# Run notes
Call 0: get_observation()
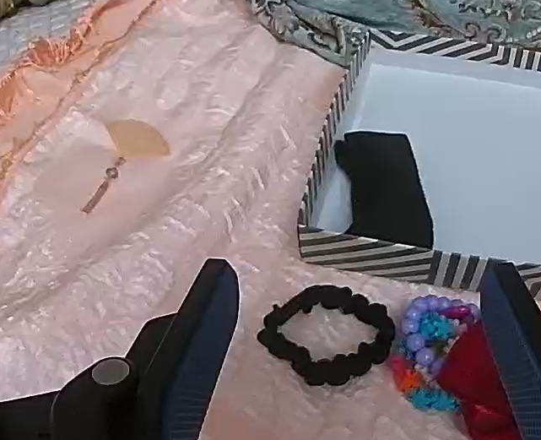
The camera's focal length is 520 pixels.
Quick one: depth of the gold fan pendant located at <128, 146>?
It's about 0.415 metres away.
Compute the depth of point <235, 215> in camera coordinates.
Depth: 0.332 metres.
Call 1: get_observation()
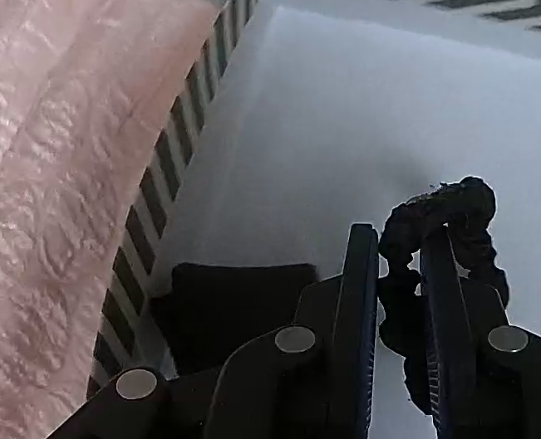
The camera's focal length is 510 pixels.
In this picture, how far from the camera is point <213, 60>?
Estimated at 0.170 metres.
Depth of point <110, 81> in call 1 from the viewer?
Somewhere near 0.196 metres.
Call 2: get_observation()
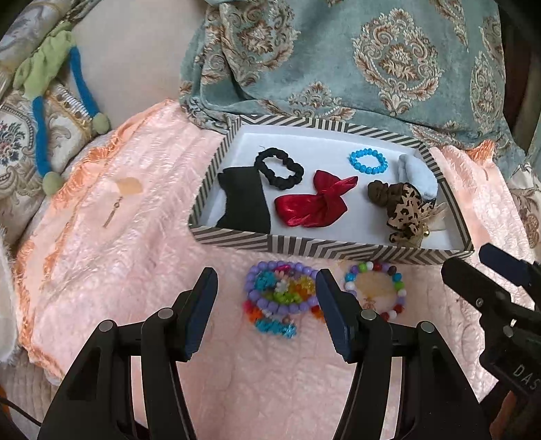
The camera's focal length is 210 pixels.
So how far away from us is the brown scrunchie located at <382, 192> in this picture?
That's 0.243 metres.
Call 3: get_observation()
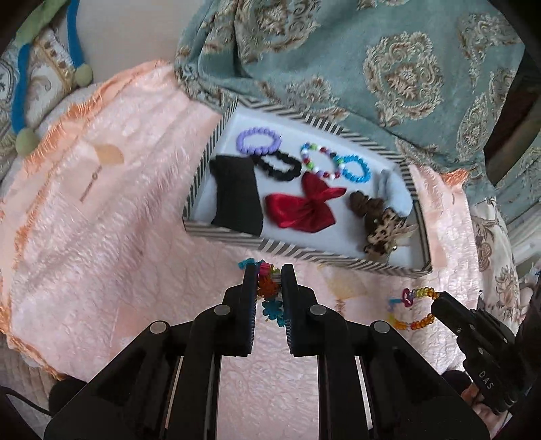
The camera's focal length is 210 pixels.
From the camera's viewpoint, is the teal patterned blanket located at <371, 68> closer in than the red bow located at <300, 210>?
no
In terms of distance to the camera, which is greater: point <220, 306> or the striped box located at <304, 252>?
The striped box located at <304, 252> sits farther back.
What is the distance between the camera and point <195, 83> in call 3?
The depth is 0.311 metres.
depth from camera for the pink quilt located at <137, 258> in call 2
Somewhere near 0.186 metres.
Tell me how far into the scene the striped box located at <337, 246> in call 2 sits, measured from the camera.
The camera is 0.183 metres from the striped box located at <337, 246> in call 2.
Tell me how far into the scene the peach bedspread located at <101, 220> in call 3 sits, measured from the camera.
About 0.161 metres.
